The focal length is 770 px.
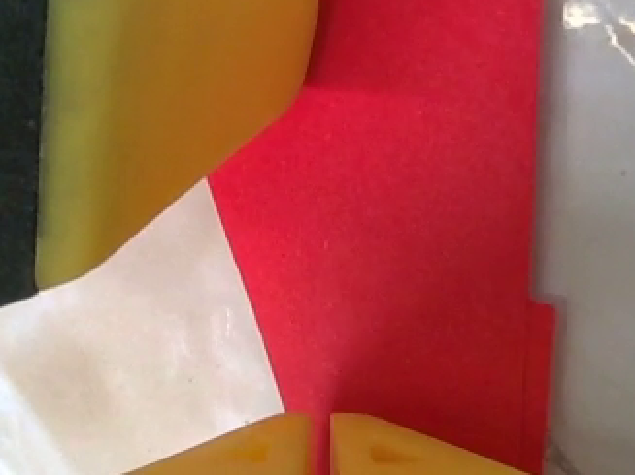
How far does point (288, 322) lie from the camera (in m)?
0.10

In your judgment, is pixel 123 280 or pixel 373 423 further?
pixel 123 280

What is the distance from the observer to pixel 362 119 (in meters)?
0.09

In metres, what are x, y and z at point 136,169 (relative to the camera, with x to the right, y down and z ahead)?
(-0.015, -0.006, 0.062)

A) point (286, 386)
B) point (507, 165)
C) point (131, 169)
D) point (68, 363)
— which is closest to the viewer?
point (131, 169)

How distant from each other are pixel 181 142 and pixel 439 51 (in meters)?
0.03

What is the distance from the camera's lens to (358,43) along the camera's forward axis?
0.09 meters

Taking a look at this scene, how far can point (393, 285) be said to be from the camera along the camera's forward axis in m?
0.09

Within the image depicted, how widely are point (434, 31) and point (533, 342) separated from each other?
0.04 m

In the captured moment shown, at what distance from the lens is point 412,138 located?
0.285 ft

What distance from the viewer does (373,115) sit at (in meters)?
0.09

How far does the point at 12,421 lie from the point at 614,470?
0.10 metres

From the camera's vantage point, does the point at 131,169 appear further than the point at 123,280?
No

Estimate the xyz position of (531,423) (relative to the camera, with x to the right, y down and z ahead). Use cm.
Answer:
(2.4, 2.1, 8.7)

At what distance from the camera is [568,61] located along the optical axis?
0.252 feet

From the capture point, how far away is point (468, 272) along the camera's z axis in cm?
8.7

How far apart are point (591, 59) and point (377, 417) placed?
0.05 m

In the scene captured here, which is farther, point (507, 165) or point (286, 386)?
point (286, 386)

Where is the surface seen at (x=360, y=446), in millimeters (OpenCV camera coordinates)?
(4, 22, 82)

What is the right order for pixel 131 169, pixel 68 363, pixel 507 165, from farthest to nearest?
pixel 68 363
pixel 507 165
pixel 131 169

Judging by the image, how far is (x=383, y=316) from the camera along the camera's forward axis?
0.09 meters
